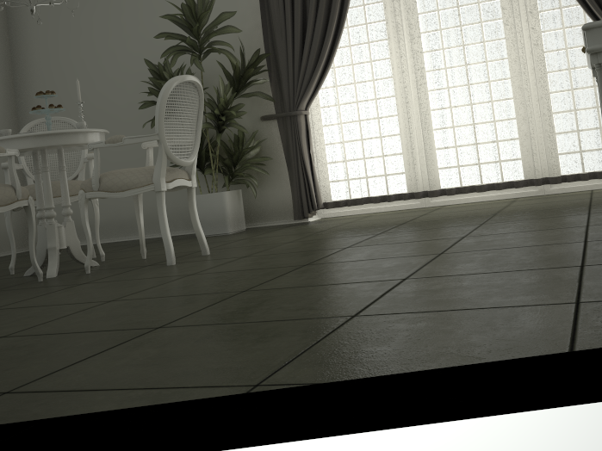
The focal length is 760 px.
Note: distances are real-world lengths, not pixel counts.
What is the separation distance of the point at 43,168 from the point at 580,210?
317cm

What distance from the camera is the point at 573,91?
567cm

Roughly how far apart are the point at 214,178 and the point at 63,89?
217 cm

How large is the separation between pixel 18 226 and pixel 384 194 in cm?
372

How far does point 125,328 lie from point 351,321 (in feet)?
2.52

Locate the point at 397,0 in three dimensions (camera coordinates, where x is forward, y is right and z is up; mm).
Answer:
(6101, 795, 1855)

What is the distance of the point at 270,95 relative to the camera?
6.70 m

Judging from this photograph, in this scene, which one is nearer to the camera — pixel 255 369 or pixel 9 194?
pixel 255 369

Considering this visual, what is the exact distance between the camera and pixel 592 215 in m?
3.98

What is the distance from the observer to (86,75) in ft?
24.3

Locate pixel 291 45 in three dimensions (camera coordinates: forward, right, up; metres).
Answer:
(6.29, -0.08, 1.51)

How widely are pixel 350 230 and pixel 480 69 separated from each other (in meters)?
1.90

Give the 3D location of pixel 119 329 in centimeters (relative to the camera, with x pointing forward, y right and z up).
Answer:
(241, -55, -31)

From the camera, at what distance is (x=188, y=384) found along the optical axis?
162 cm

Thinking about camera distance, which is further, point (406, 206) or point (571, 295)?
point (406, 206)

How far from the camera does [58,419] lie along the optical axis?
187cm

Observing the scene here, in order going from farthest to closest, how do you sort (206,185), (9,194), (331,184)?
(206,185) > (331,184) > (9,194)

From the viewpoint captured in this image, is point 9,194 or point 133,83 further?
point 133,83

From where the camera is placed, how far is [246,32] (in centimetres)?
672

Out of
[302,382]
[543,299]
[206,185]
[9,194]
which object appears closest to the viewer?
[302,382]

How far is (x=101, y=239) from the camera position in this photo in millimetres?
7506

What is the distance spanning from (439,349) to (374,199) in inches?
188

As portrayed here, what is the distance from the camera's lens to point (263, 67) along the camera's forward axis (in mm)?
6694
